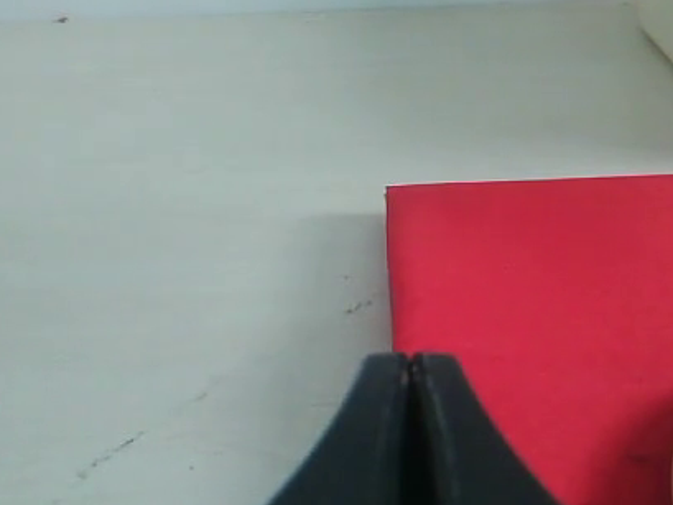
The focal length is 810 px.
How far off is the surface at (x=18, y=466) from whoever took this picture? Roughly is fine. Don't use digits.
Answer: thirty-three centimetres
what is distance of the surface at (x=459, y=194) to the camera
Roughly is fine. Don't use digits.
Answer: forty-two centimetres
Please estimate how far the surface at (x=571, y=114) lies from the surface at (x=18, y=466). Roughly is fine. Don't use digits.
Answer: thirty-six centimetres
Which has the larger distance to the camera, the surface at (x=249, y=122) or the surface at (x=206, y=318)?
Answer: the surface at (x=249, y=122)
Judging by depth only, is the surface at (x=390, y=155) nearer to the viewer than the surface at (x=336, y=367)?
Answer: nope
